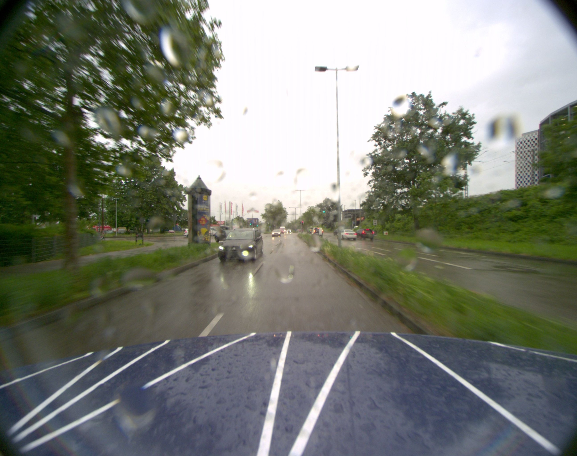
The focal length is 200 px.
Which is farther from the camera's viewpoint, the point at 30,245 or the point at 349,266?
the point at 30,245

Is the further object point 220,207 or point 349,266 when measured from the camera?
point 220,207

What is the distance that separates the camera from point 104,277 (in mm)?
5734

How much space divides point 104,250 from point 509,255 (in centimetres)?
2810

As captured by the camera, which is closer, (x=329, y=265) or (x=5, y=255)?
(x=329, y=265)

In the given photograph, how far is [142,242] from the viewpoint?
19568 millimetres

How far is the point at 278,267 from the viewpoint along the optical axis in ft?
28.4

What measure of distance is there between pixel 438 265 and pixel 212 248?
14704 mm

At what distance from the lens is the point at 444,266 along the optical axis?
8.80 meters

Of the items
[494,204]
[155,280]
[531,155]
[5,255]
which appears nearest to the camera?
[155,280]

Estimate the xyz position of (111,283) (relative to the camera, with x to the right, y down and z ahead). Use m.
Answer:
(-4.81, 1.46, 5.49)

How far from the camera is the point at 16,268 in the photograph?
9.76 metres

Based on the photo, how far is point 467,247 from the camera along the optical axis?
15.3 meters

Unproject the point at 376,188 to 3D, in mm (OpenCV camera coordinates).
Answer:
(14341, -6944, 33621)

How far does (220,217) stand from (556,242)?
3049 inches

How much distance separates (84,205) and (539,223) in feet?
277

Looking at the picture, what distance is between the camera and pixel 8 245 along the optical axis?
9778mm

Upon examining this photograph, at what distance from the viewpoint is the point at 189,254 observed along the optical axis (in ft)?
32.1

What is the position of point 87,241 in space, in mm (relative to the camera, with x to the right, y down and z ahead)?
(-19320, 1024, 19348)

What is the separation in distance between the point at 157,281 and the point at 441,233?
32451 millimetres

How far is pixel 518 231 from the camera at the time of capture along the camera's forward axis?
19231 mm

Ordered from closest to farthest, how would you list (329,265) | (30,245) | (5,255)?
1. (329,265)
2. (5,255)
3. (30,245)

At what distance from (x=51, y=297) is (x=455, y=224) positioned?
117ft
